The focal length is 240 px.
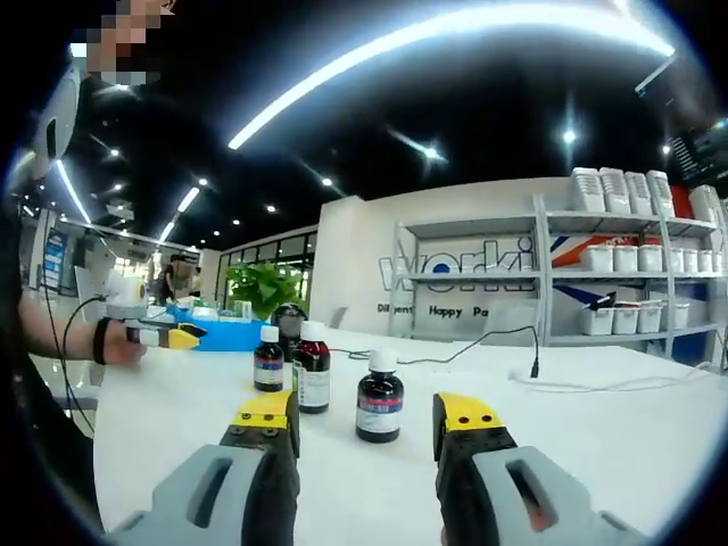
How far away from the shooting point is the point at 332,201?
371.8 centimetres

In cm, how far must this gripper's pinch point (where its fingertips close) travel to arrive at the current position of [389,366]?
9.9

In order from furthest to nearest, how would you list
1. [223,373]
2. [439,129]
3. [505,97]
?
[439,129] → [505,97] → [223,373]

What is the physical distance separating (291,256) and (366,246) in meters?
2.097

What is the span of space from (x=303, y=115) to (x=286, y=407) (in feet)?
9.697

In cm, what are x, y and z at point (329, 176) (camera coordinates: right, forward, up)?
(-67.7, 338.5, 157.5)

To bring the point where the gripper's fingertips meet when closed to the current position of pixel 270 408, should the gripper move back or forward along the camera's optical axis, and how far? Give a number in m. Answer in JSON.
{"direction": "back", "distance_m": 0.052}

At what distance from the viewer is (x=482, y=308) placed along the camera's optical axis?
247.1 centimetres

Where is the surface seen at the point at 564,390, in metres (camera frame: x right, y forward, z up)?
(0.342, 0.295, -0.198)

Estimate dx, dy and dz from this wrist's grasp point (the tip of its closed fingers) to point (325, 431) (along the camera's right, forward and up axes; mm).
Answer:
(-62, 87, -105)

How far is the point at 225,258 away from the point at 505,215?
6865 millimetres

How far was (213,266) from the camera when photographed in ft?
18.970

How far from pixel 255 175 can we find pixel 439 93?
302.1cm

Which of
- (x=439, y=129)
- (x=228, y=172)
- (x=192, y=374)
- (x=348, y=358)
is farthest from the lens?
(x=228, y=172)

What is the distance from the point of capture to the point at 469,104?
1.817 m

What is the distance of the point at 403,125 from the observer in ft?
7.562

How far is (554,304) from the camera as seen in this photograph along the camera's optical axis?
195.7cm

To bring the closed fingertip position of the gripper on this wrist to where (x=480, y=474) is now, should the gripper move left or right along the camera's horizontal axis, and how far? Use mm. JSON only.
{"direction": "right", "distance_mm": 18}

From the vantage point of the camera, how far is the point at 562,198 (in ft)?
6.746

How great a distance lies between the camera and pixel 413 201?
10.414 feet

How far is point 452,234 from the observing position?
271.0cm

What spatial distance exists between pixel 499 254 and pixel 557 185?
1198 mm

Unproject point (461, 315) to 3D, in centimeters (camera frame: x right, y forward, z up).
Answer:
(99.5, 259.7, -40.3)

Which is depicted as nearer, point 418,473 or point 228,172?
point 418,473

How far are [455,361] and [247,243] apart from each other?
6.530 meters

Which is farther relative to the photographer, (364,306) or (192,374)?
(364,306)

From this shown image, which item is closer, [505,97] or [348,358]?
[348,358]
